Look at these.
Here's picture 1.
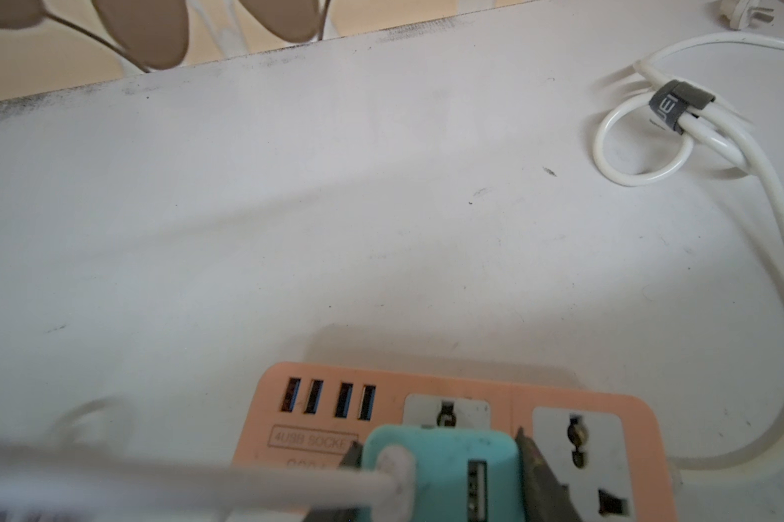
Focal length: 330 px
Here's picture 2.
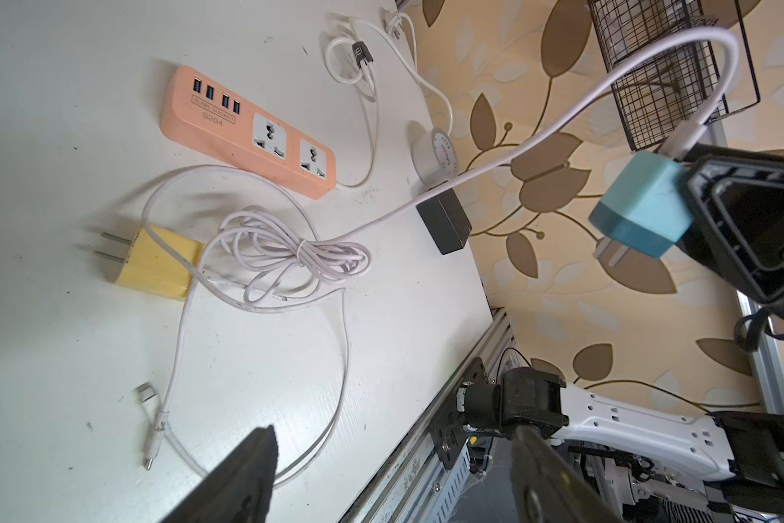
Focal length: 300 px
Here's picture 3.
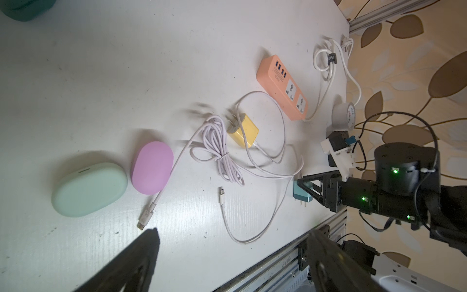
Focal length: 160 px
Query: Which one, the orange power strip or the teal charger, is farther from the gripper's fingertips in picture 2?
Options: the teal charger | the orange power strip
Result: the orange power strip
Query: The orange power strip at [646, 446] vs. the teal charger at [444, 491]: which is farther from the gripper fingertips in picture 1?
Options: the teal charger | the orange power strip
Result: the orange power strip
